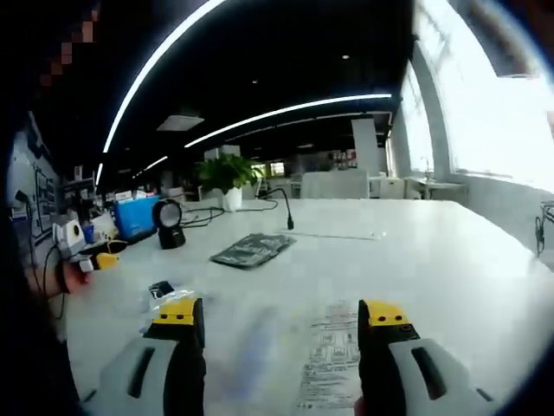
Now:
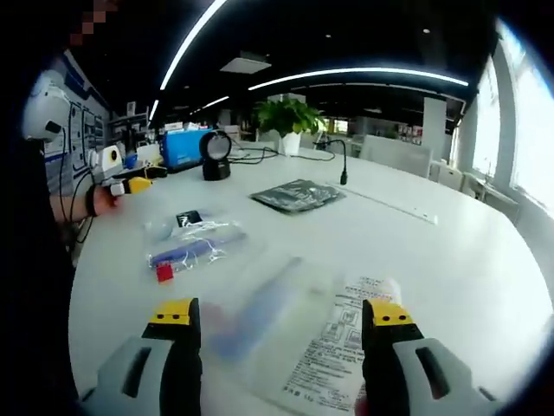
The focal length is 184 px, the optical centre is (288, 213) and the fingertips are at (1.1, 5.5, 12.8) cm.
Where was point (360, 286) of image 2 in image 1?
[330, 312]
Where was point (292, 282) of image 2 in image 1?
[270, 328]
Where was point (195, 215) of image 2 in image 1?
[166, 285]
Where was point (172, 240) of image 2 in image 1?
[152, 311]
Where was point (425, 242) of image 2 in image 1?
[379, 258]
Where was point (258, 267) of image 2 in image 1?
[236, 322]
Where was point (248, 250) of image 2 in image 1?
[223, 310]
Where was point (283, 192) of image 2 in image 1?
[239, 250]
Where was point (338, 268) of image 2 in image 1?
[306, 304]
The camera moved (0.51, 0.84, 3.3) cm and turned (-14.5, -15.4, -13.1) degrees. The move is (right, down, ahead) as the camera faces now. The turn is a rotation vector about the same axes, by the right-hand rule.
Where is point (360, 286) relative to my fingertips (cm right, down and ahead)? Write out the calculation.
In image 1: (330, 312)
Lens distortion: too large to triangulate
Depth ≈ 16.6 cm
Right of the camera ≈ 7.3 cm
Down from the camera ≈ 7.4 cm
Offset = (right, down, depth) - fingertips = (7.3, 7.4, 16.6) - (1.1, 5.5, 12.8) = (6.2, 1.9, 3.8) cm
Between the fingers? no
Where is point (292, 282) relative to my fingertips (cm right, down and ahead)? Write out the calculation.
In image 1: (270, 328)
Lens distortion: too large to triangulate
Depth ≈ 17.1 cm
Right of the camera ≈ 0.4 cm
Down from the camera ≈ 6.8 cm
Offset = (right, down, depth) - fingertips = (0.4, 6.8, 17.1) - (1.1, 5.5, 12.8) = (-0.7, 1.3, 4.3) cm
Between the fingers? no
